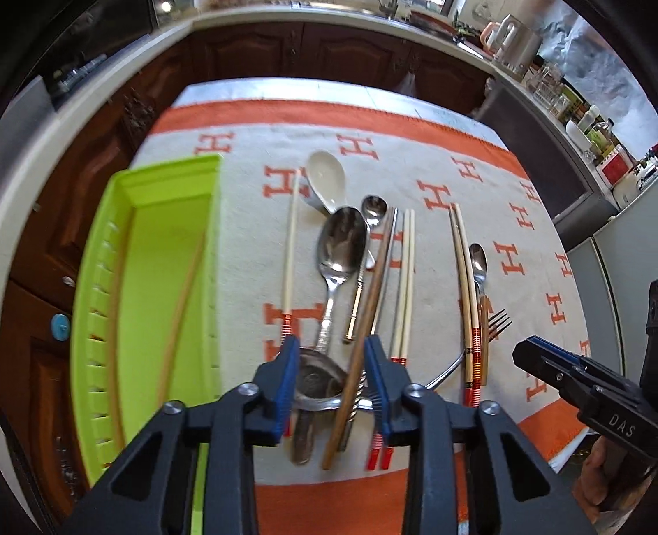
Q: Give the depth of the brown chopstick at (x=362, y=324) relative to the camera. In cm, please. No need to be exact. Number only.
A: 19
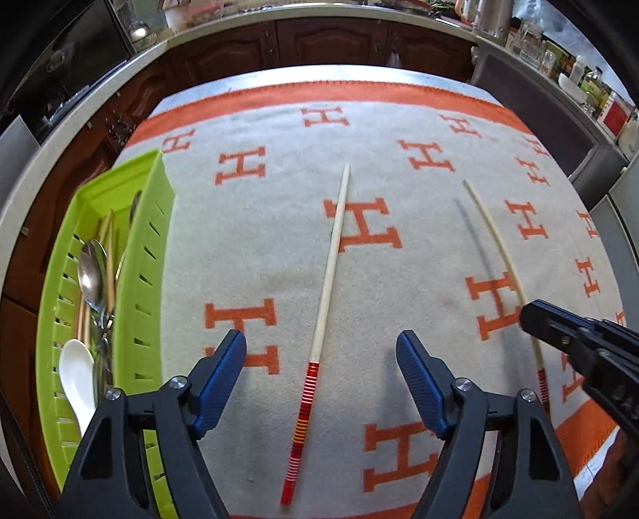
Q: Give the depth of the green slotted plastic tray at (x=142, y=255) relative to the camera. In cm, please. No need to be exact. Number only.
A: 13
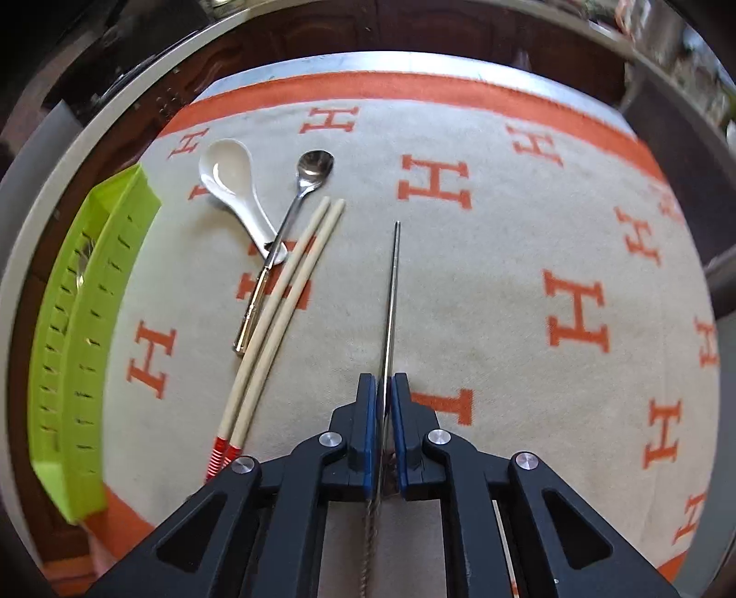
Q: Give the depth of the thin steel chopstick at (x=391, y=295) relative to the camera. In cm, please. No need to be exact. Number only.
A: 14
